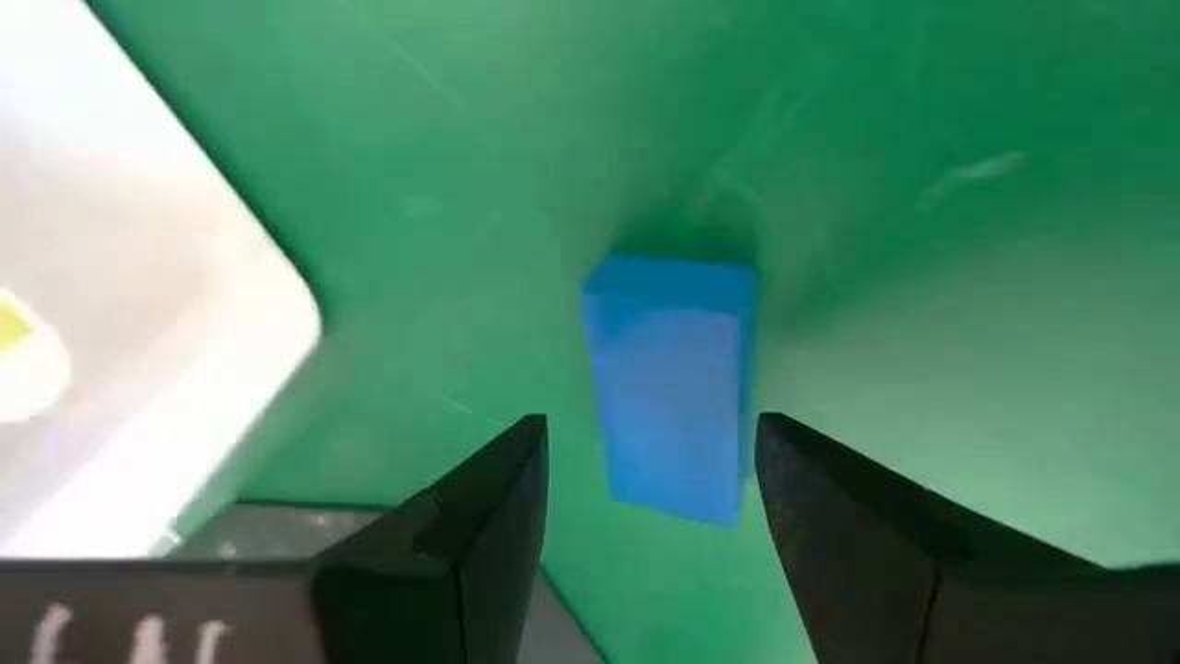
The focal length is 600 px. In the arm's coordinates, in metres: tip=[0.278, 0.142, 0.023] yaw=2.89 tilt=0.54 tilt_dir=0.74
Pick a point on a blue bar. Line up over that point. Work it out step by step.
Blue bar: pixel (673, 380)
Spot straight below the gripper: (660, 405)
Error right in the image ≈ 0.001 m
Error up in the image ≈ 0.007 m
Image right, in the arm's axes = (cos(yaw), sin(yaw)) = (cos(2.89), sin(2.89)) = (-0.969, 0.249)
Image up, in the arm's axes = (-sin(yaw), cos(yaw)) = (-0.249, -0.969)
Move = error right × image right + error up × image up = 0.001 × (-0.969, 0.249) + 0.007 × (-0.249, -0.969) = (-0.003, -0.007) m
Goal = tip + move = (0.278, 0.142) + (-0.003, -0.007) = (0.275, 0.135) m
Distance to move = √((-0.003)² + (-0.007)²) = 0.008 m
Lined up already (within 0.02 m)? 0.008 < 0.02, so yes
